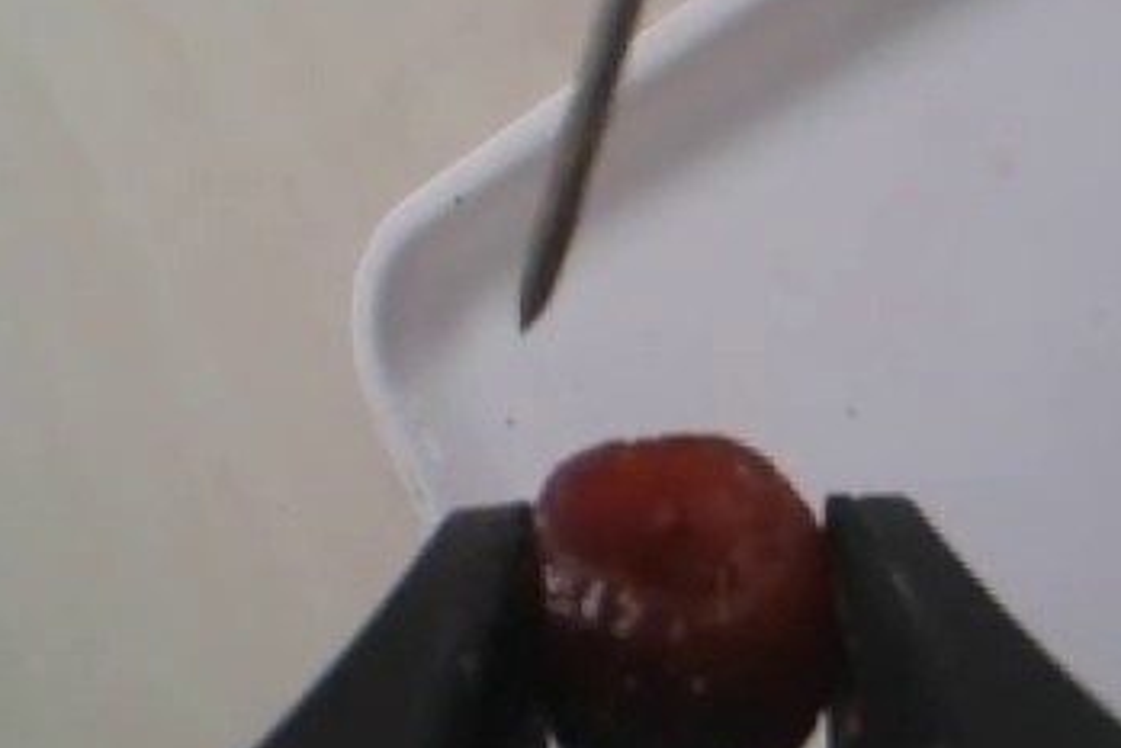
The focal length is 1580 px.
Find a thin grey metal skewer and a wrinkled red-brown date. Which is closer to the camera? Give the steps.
Thin grey metal skewer: at (615, 36), depth ≈ 24.7 cm
Wrinkled red-brown date: at (685, 576), depth ≈ 10.5 cm
Depths: 10.5 < 24.7
Answer: wrinkled red-brown date
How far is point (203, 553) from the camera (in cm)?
33.8
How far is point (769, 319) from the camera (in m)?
0.241
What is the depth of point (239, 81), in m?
0.304
